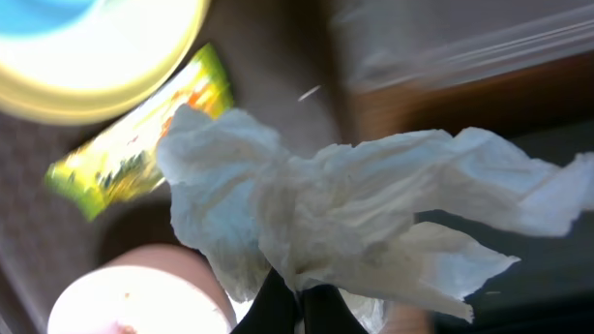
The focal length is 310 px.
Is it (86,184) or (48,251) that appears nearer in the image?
(86,184)

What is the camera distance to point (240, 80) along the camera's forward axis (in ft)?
0.663

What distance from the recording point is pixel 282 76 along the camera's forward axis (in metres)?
0.201

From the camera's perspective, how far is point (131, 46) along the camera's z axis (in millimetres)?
193

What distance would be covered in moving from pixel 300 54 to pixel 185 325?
0.213 meters

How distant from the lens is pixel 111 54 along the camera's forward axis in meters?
0.194

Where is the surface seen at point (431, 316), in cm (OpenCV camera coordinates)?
(11.1, 12.2, 25.8)

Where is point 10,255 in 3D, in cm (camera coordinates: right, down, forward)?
(-21.9, 6.7, 23.5)

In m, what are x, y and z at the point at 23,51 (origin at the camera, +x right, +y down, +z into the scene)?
(-0.172, -0.073, 0.193)

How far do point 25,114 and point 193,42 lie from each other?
0.413 feet

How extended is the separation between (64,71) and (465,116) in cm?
26.3

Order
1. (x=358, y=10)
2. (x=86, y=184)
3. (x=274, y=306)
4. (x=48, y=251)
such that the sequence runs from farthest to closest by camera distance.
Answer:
(x=48, y=251) > (x=86, y=184) > (x=358, y=10) > (x=274, y=306)

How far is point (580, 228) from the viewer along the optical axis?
0.236 m

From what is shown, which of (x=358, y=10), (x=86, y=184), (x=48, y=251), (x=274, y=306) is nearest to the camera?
(x=274, y=306)

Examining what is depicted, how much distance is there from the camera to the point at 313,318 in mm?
62

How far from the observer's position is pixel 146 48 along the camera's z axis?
0.630ft

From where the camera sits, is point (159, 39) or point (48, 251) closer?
point (159, 39)

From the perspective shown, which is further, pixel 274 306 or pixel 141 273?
pixel 141 273

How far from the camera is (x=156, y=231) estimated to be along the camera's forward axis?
0.231m

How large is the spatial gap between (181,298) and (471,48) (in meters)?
0.259

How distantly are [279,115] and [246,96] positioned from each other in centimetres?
2.5

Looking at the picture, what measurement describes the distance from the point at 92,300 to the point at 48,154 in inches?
4.20

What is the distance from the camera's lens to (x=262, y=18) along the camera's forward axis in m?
0.192
